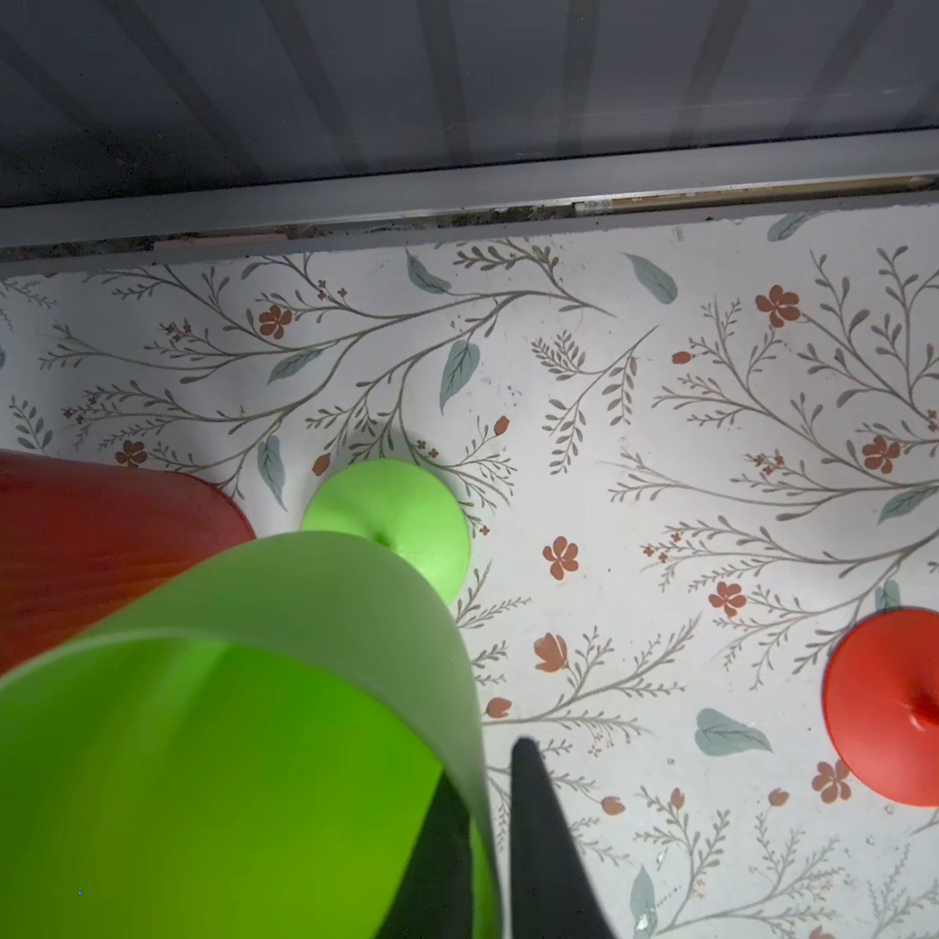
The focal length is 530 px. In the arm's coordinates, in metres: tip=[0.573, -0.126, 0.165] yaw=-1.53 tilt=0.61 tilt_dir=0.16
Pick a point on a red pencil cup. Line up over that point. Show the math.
Red pencil cup: at (7, 545)
Where the gripper would land: (513, 638)
Gap right in the image ≈ -0.120 m
Gap up in the image ≈ 0.039 m
Image right, in the arm's axes = (cos(yaw), sin(yaw)) = (cos(-1.53), sin(-1.53)) = (0.041, -0.999)
Image up, in the arm's axes = (-sin(yaw), cos(yaw)) = (0.999, 0.041)
Move = gap right * image right + gap up * image up = -0.120 * (0.041, -0.999) + 0.039 * (0.999, 0.041) = (0.034, 0.121) m
Goal = tip + move = (0.573, -0.126) + (0.034, 0.121) = (0.607, -0.005) m
Length of the move = sqrt(0.034^2 + 0.121^2) = 0.126 m
Lined up already (within 0.02 m)? 0.126 >= 0.02, so no
